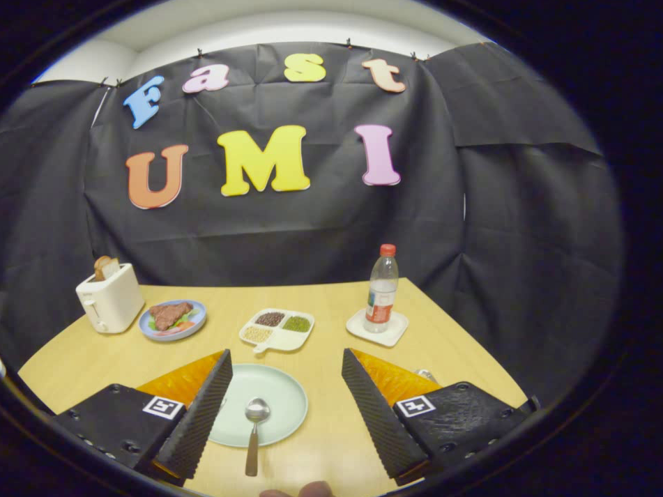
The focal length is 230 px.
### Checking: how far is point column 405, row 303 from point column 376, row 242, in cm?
39 centimetres.

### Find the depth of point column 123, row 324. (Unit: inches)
14 inches.

